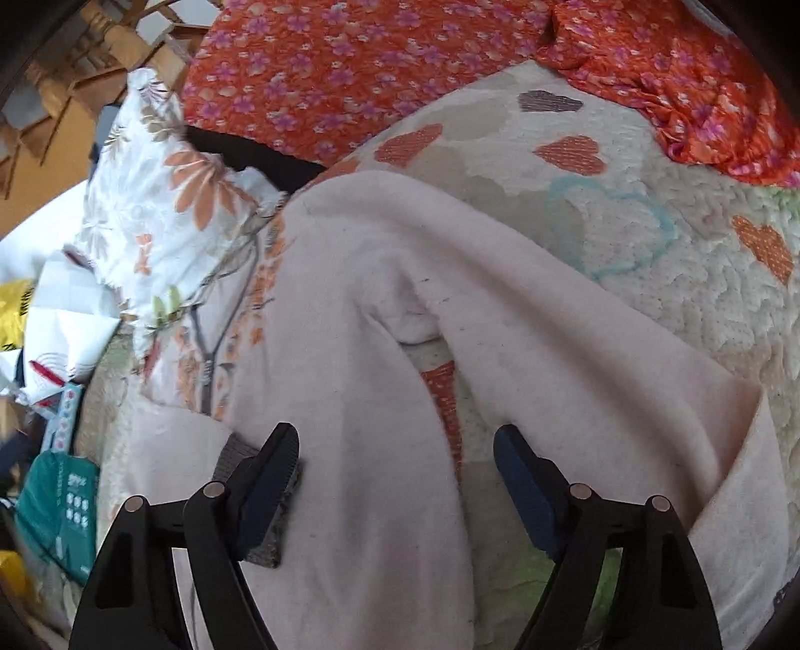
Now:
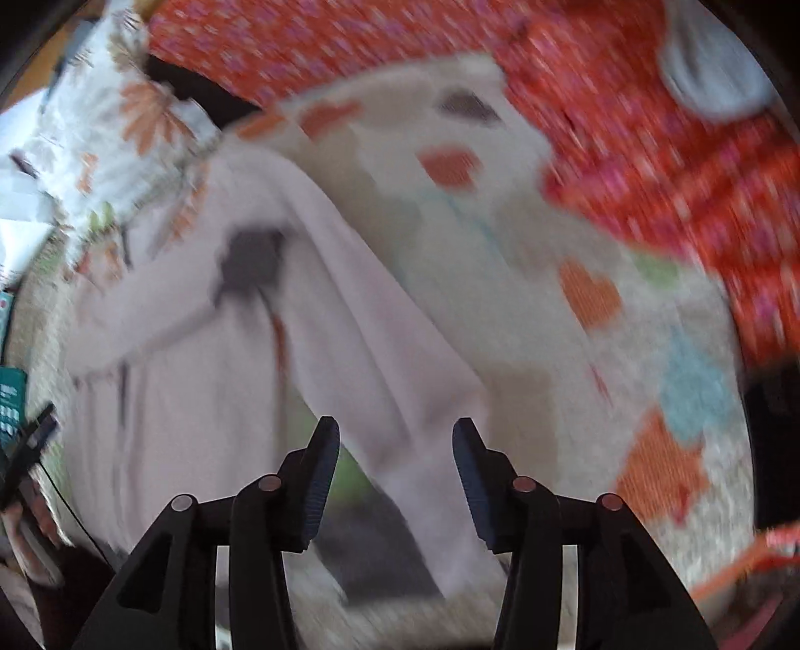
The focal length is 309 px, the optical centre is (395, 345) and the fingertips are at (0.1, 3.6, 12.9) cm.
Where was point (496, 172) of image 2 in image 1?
[617, 147]
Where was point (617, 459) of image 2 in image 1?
out of view
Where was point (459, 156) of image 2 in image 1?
[574, 143]
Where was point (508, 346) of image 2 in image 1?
[734, 324]
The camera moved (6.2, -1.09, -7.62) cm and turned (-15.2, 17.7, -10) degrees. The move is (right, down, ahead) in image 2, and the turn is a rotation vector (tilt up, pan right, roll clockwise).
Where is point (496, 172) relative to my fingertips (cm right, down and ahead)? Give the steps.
Same point in image 1: (617, 147)
Lens distortion: too large to triangulate
Depth ≈ 24.4 cm
Right of the camera ≈ 9.5 cm
Down from the camera ≈ -16.1 cm
Offset = (right, down, depth) - fingertips = (9.5, -16.1, 24.4) - (0.1, 3.6, 12.9) = (9.4, -19.7, 11.5) cm
Between the fingers? no
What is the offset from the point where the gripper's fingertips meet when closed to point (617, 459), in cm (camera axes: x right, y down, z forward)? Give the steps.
Same point in image 1: out of view, so can't triangulate
Depth ≈ 16.2 cm
Right of the camera ≈ 15.4 cm
Down from the camera ≈ 7.9 cm
Offset = (right, down, depth) - fingertips = (15.4, 7.9, 16.2) - (0.1, 3.6, 12.9) = (15.3, 4.3, 3.3) cm
Between the fingers? no
